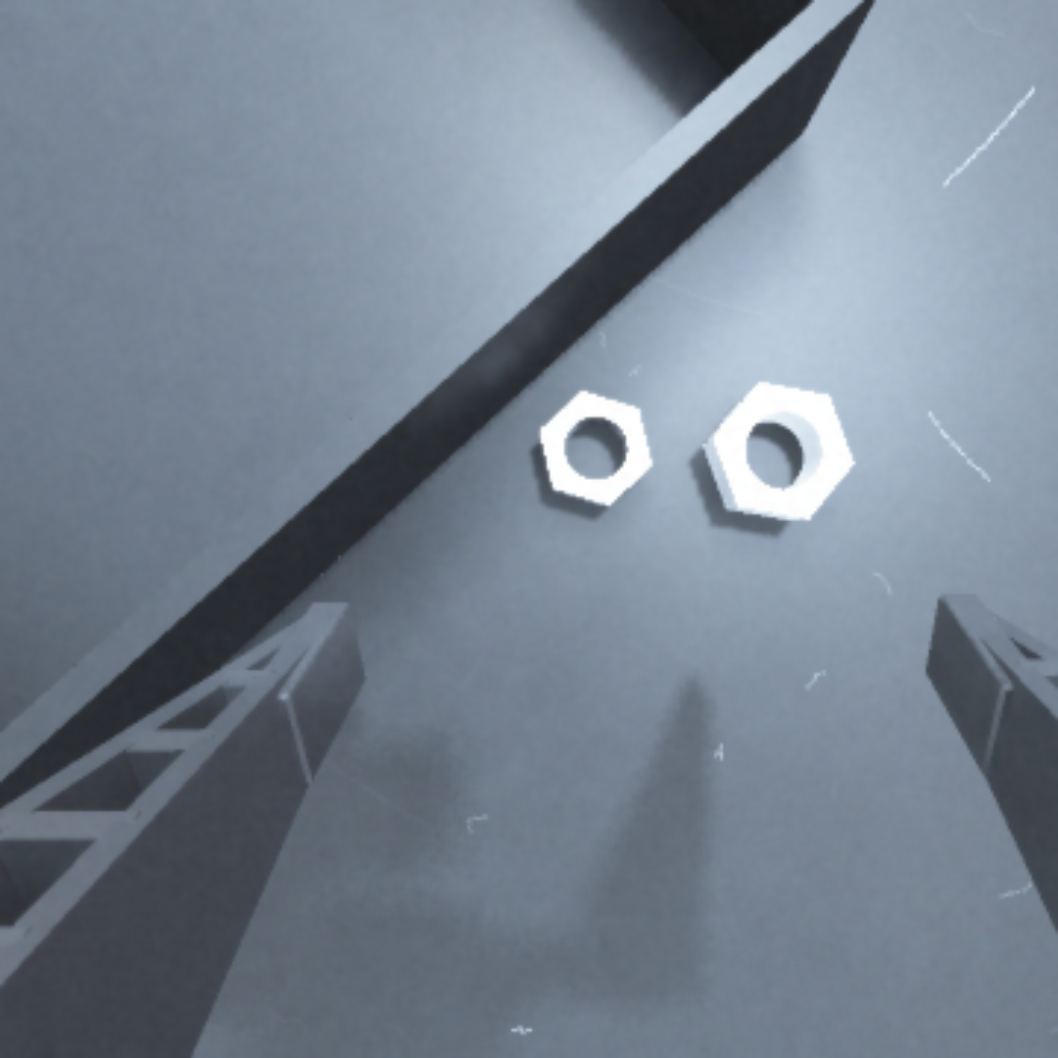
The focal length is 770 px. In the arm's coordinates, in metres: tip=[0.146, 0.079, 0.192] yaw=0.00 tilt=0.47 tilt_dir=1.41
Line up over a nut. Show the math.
Nut: at (595, 415)
Where the gripper would land: (616, 595)
Gap right in the picture ≈ -0.005 m
Gap up in the picture ≈ 0.047 m
Picture right, in the arm's axes = (cos(yaw), sin(yaw)) = (cos(0.00), sin(0.00)) = (1.000, 0.000)
Picture up, in the arm's axes = (-sin(yaw), cos(yaw)) = (0.000, 1.000)
Move = gap right × picture right + gap up × picture up = -0.005 × (1.000, 0.000) + 0.047 × (0.000, 1.000) = (-0.005, 0.047) m
Target = tip + move = (0.146, 0.079) + (-0.005, 0.047) = (0.141, 0.126) m
Distance to move = √((-0.005)² + 0.047²) = 0.047 m
Lined up to begin with (within 0.02 m)? 0.047 ≥ 0.02, so no
